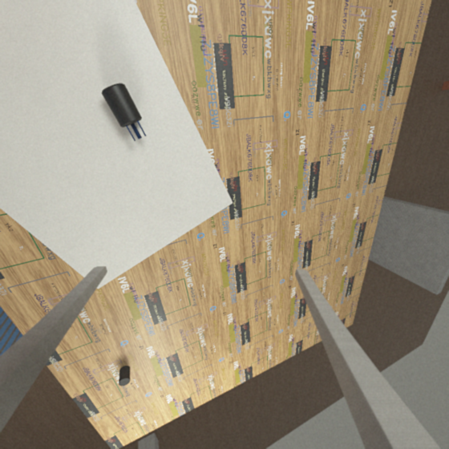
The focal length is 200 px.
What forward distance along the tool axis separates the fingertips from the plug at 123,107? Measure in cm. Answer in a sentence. The along-axis distance from the fingertips to the plug at 123,107 works out to 15.0 cm.
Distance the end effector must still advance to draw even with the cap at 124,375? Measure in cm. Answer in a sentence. The approach-axis offset between the TCP and the cap at 124,375 is 9.8 cm.
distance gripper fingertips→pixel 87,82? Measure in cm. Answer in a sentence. Pixel 87,82 sits 23.2 cm from the gripper's fingertips.
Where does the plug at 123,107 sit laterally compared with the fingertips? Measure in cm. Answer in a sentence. To line the gripper up with the plug at 123,107, it needs to move 8.9 cm to the left.
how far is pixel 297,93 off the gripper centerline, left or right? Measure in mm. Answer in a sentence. The off-center distance of pixel 297,93 from the gripper centerline is 120 mm to the right.
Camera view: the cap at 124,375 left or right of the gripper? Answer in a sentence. Aligning the TCP with the cap at 124,375 requires a shift to the left.
